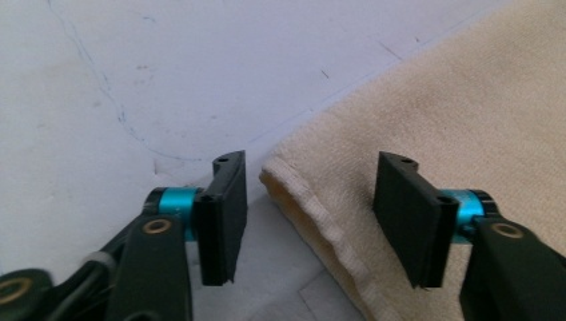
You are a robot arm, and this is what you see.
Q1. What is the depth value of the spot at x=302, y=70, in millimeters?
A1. Approximately 143 mm.

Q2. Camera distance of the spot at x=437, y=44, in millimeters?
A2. The depth is 155 mm.

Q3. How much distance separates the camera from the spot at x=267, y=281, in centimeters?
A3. 9.6 cm from the camera.

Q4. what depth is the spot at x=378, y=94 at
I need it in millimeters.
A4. Roughly 116 mm.

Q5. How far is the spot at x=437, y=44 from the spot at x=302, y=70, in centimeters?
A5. They're about 7.7 cm apart.

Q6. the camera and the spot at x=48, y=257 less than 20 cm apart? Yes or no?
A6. Yes

